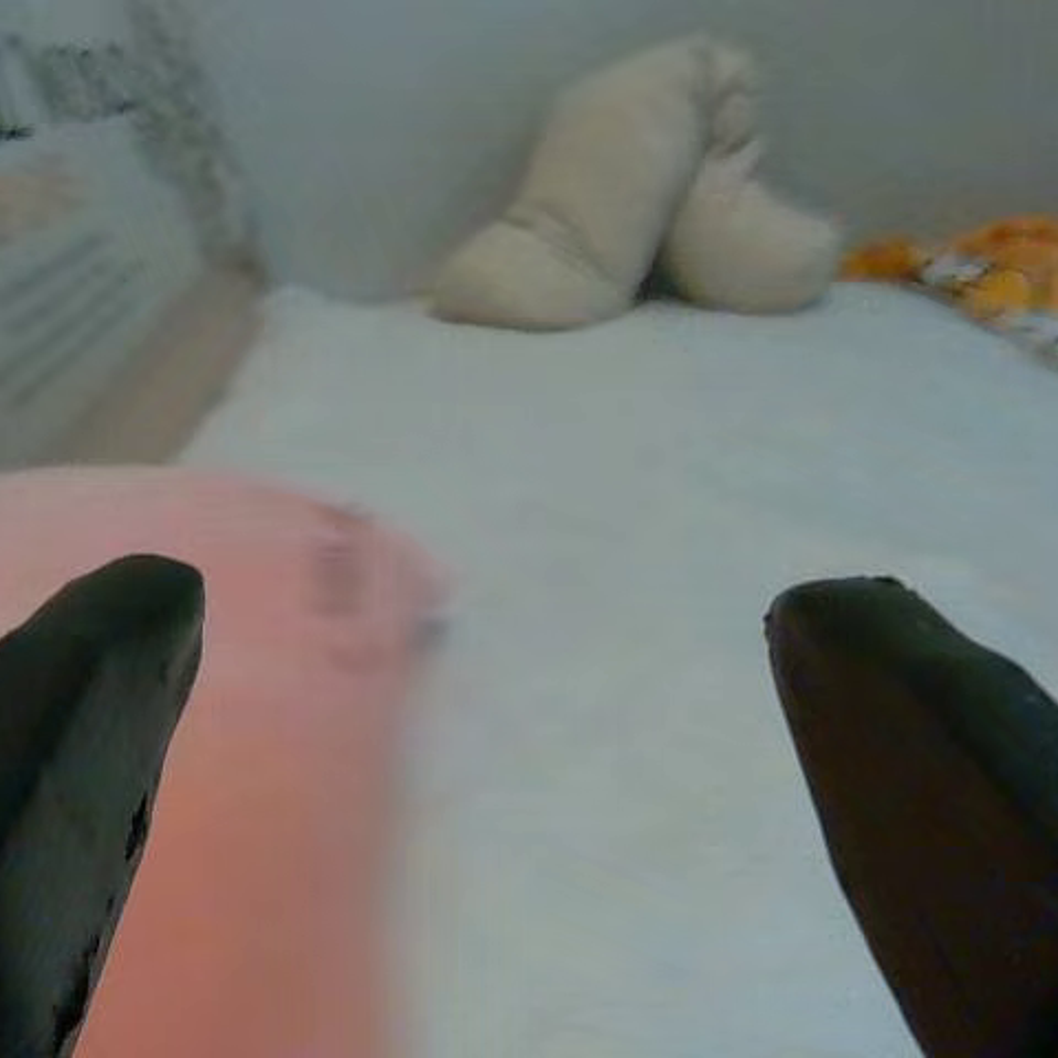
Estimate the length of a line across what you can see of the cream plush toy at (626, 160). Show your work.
Physical size: about 24.7 cm
Edge pixels: (619, 63), (637, 290)
Size in the image = sqrt((637 - 619)^2 + (290 - 63)^2) = 228 px
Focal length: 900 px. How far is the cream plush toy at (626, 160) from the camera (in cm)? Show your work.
Distance = focal length * physical size / size in the image = 900 * 24.7 / 228 = 97.5 cm
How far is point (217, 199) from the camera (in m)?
1.037
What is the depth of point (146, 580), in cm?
9.4
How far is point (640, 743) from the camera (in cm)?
39.5
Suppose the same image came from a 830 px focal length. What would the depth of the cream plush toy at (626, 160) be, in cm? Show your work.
Distance = focal length * physical size / size in the image = 830 * 24.7 / 228 = 89.9 cm
